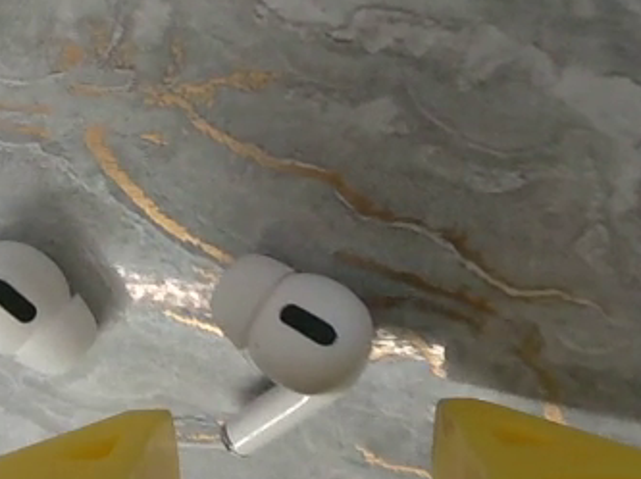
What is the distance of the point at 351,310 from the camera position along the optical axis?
9.9 centimetres

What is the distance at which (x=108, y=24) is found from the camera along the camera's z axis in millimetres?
99

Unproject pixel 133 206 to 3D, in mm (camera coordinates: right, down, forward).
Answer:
(-27, -5, 109)

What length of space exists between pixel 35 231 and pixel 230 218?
3.2 cm

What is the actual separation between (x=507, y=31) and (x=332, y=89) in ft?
0.075

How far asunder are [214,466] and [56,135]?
0.058m

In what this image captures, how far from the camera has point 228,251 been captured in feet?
0.355

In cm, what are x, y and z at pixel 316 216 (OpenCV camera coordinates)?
(-0.1, -0.3, 10.3)

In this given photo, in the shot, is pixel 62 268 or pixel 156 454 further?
pixel 62 268

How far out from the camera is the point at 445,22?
0.294 ft

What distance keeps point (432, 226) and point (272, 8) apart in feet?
0.116

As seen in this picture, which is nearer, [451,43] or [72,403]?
[451,43]

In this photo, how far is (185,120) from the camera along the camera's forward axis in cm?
10.2

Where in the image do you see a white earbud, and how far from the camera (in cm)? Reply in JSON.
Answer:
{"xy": [295, 337], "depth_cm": 9.5}

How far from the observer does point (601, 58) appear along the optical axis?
0.287 ft

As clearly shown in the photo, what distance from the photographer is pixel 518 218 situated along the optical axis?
97mm

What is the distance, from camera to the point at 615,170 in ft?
0.302
